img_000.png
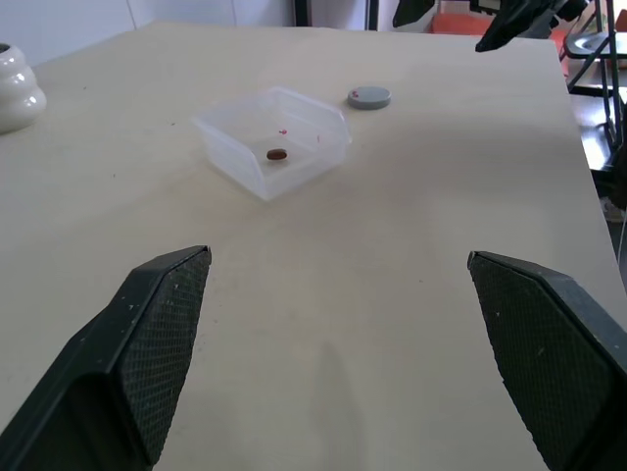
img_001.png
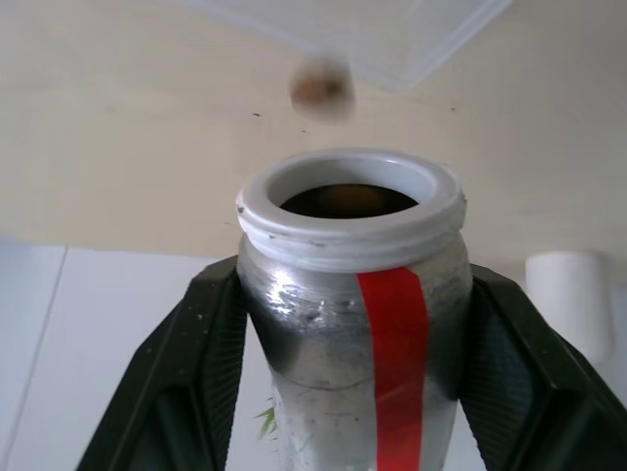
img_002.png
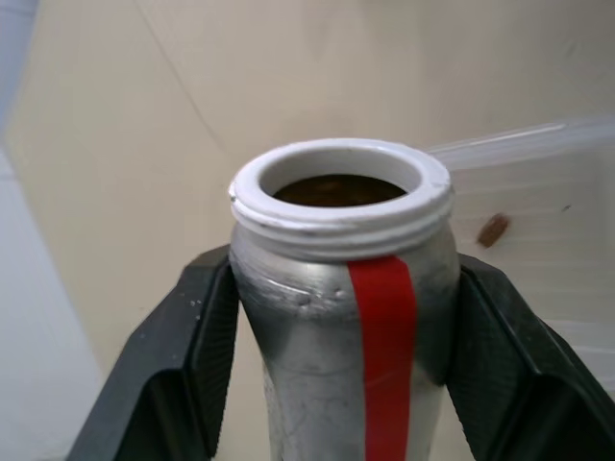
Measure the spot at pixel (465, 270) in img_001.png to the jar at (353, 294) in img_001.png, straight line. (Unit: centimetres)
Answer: Approx. 2.5 cm
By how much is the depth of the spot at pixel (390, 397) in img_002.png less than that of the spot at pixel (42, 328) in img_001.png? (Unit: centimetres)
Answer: 59.0 cm
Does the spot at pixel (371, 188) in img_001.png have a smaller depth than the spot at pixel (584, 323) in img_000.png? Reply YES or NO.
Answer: NO
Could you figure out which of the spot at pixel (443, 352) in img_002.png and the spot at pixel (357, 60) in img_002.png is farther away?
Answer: The spot at pixel (357, 60) in img_002.png
